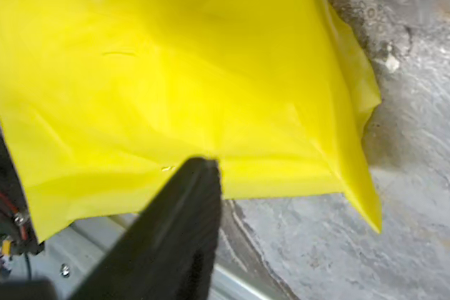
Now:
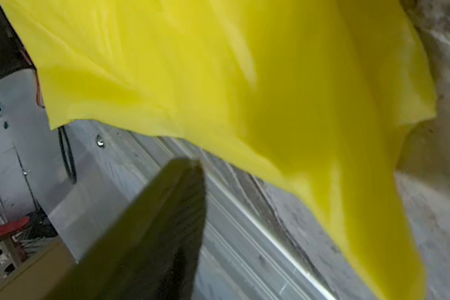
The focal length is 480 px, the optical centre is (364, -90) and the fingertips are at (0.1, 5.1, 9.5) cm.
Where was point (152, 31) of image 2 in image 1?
[204, 84]
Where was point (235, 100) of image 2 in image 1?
[276, 100]
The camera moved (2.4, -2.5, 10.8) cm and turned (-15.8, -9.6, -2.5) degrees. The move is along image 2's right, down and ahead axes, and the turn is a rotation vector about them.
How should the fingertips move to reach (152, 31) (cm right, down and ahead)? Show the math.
In image 1: (204, 84)
Lens distortion: small
Without the rotation = (204, 84) rotated by (15.8, 9.6, 2.5) degrees = (292, -64)
Shift in x = 292 - 152 = 140 px
Pixels from centre = 292 - 364 = -72 px
Depth = (focal length × move right - pixels from centre × move ahead) / shift = (480 × 2.4 - (-72) × 10.8) / 140 = (1152 - (-777.6)) / 140 = 1929.6 / 140 = 13.8 cm
Right of the camera ≈ -6.1 cm
Down from the camera ≈ 3.2 cm
Offset = (right, down, depth) - fingertips = (-6.1, 3.2, 13.8) - (0.1, 5.1, 9.5) = (-6.2, -1.9, 4.3) cm
If I closed now, would that point be between the fingertips? no
